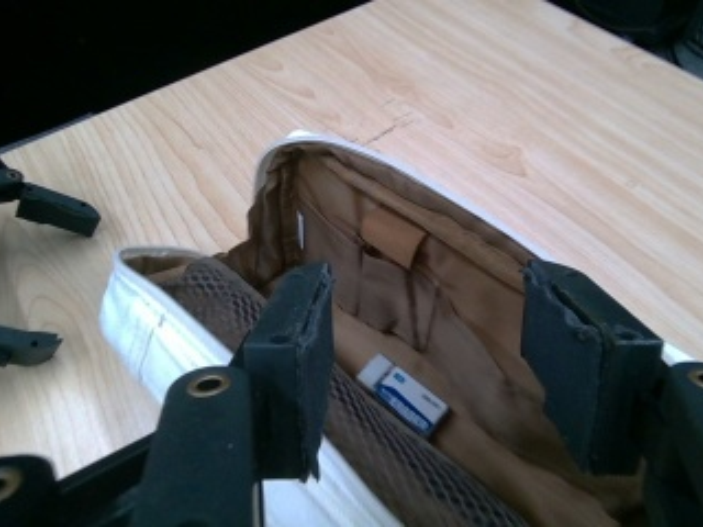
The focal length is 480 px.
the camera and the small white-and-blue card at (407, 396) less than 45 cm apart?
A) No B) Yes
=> B)
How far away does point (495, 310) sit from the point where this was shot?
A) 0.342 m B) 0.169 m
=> B)
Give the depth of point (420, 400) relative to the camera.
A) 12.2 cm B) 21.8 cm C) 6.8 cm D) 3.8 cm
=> B)
